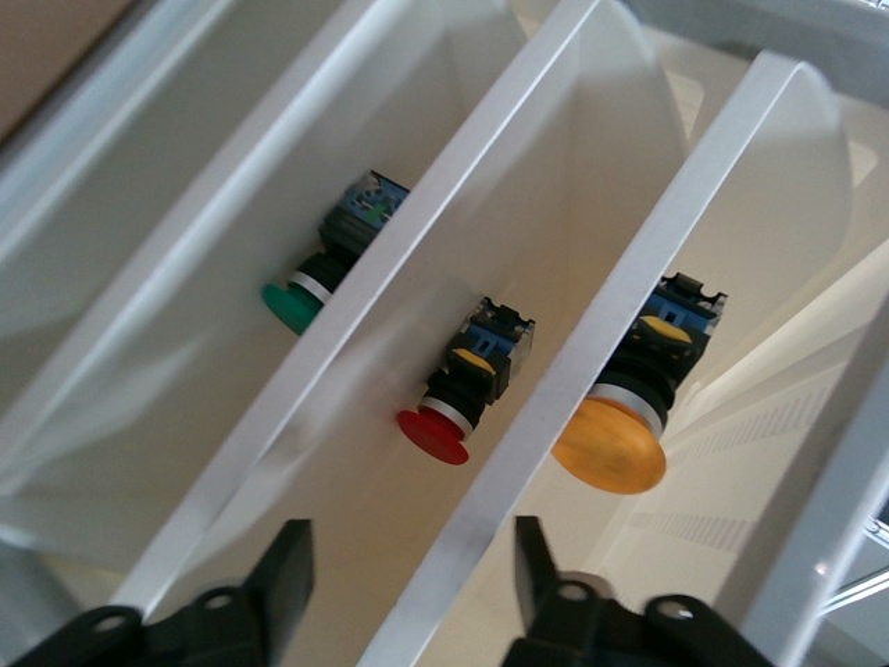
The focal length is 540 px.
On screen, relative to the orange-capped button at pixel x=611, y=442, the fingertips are lower.
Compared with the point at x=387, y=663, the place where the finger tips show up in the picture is higher.
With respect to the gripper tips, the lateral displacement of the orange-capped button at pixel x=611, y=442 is 2.3 in right.
